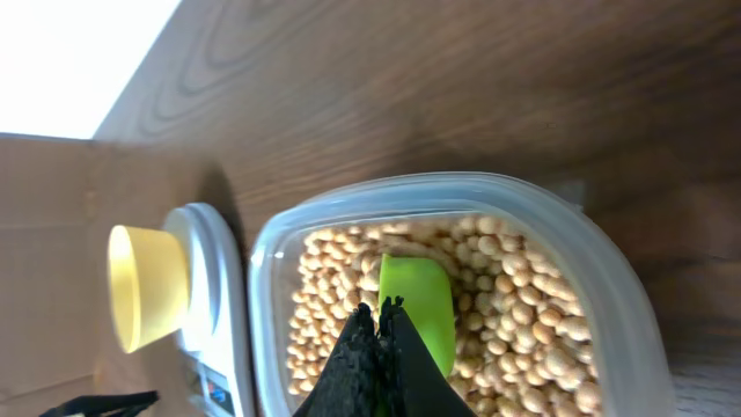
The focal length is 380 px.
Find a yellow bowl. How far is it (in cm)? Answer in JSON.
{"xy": [147, 261], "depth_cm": 32.3}
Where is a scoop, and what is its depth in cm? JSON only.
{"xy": [415, 282], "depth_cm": 12.1}
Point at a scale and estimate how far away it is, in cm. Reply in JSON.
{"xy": [212, 334], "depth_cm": 34.5}
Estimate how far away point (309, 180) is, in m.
0.273
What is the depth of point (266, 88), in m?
0.314
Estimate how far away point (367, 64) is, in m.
0.228
